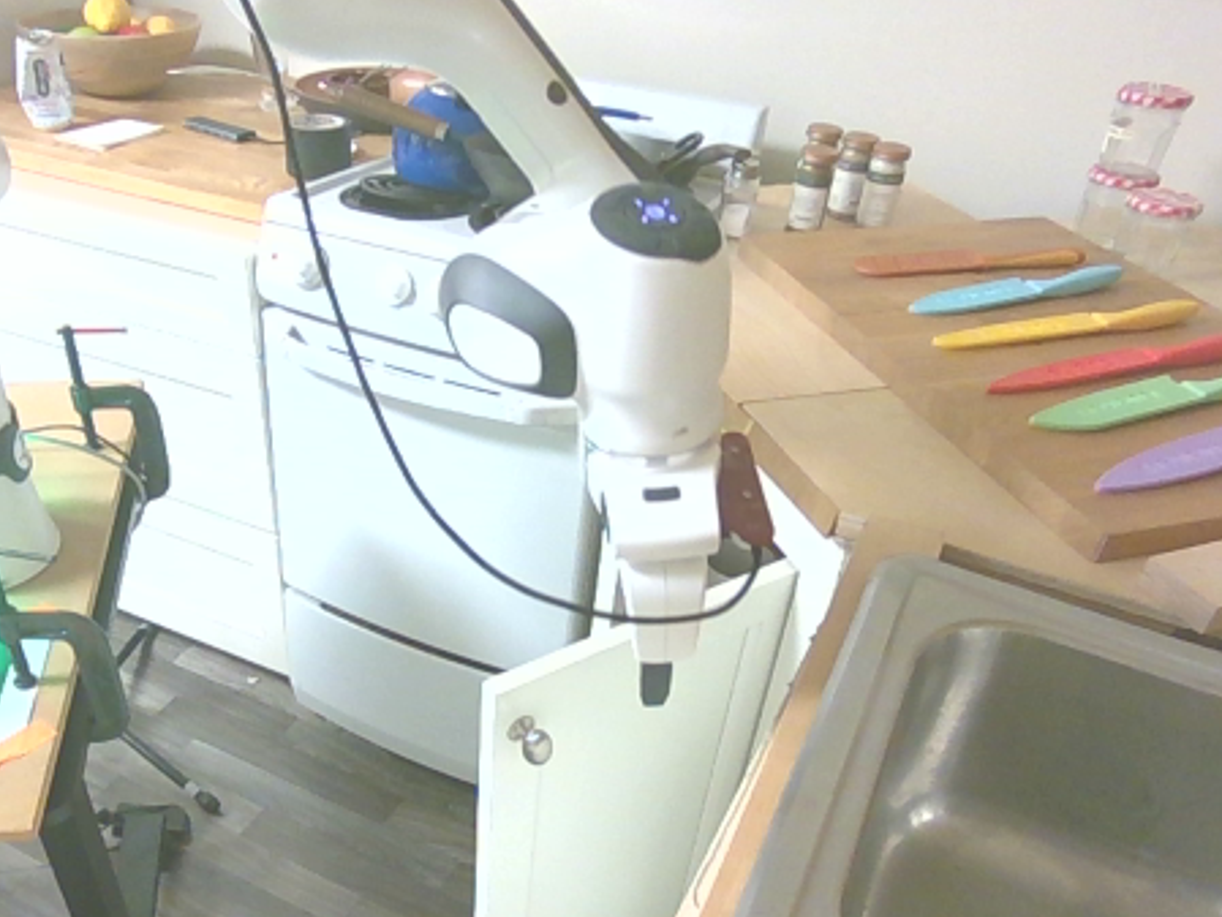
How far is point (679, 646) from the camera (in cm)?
65.1
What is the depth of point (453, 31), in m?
0.626
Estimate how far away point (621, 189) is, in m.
0.571
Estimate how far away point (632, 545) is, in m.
0.613
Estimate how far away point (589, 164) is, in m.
0.665
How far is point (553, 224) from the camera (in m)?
0.592
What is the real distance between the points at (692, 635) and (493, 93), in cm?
35.7
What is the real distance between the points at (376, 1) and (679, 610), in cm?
38.0
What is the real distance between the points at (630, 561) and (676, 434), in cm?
7.9
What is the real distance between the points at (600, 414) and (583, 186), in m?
0.148
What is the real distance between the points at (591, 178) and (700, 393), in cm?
16.5
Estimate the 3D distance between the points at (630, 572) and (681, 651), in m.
0.066
